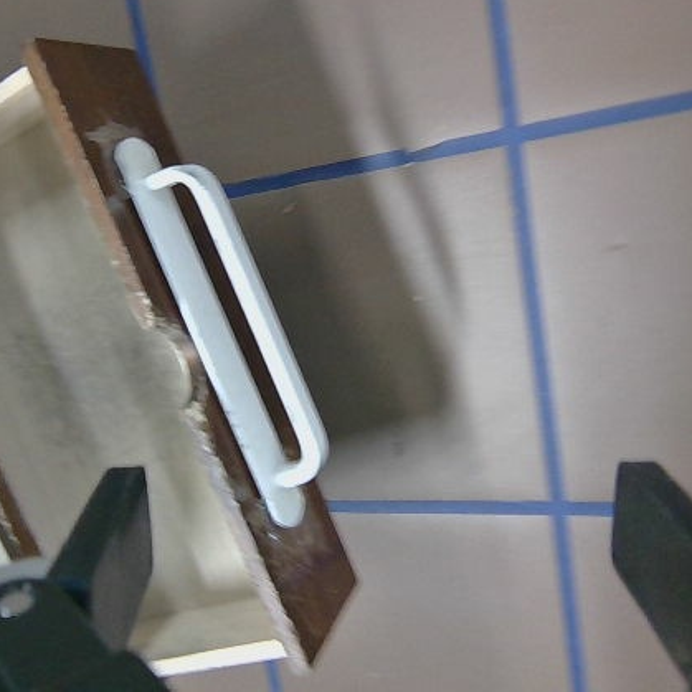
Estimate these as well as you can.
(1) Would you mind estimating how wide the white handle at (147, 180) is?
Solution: 1.5 inches.
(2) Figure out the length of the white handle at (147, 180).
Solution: 6.2 inches.
